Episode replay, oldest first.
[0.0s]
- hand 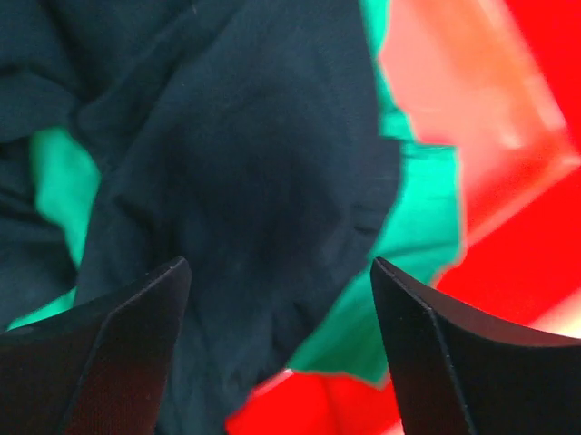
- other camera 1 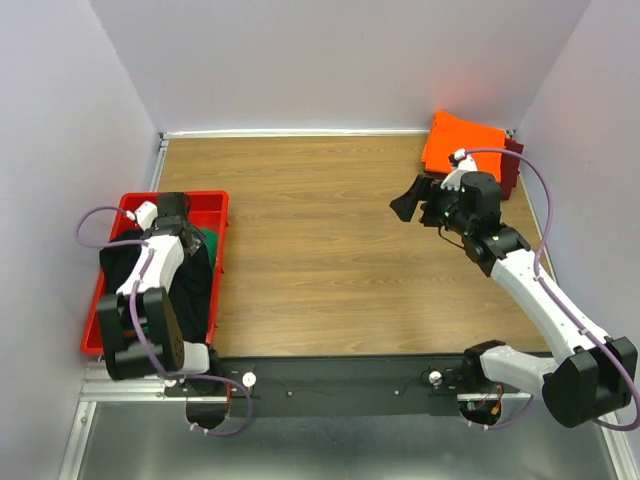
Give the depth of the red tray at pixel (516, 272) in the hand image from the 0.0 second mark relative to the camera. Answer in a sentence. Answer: Its depth is about 18.3 cm.
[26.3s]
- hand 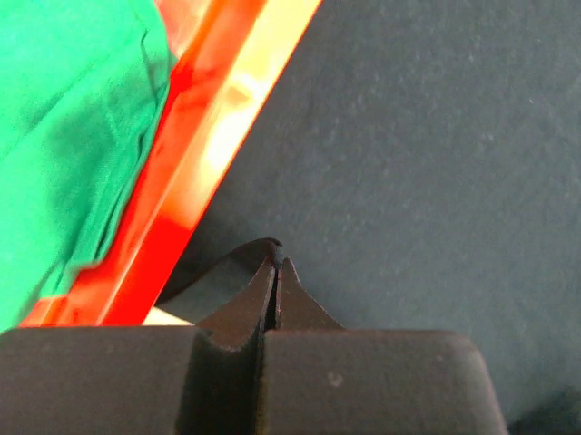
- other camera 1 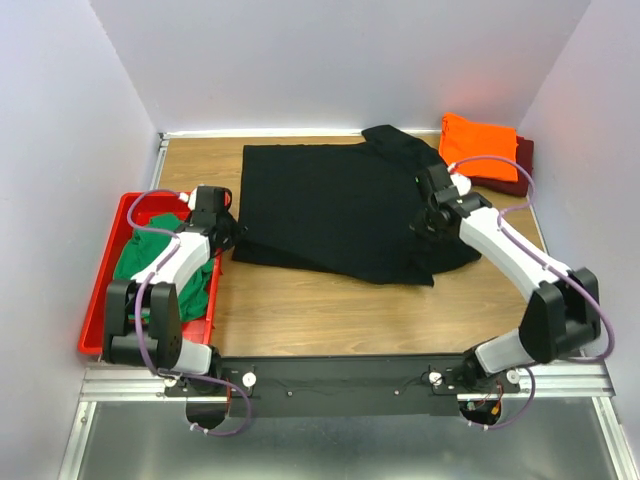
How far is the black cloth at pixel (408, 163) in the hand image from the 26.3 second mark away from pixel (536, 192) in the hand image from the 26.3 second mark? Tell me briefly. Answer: Best guess: 14.0 cm.
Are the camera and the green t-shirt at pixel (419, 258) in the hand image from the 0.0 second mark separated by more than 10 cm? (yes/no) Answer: yes
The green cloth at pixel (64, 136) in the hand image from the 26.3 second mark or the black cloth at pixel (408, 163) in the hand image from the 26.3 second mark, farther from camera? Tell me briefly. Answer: Farther: the black cloth
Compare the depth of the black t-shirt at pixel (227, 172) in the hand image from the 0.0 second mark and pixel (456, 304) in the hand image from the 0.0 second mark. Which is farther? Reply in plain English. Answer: The black t-shirt at pixel (227, 172) in the hand image from the 0.0 second mark, by depth.
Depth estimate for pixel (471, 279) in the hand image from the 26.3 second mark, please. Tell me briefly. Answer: Close to 28.7 cm.
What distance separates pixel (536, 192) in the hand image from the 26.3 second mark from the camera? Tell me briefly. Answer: Close to 28.7 cm.
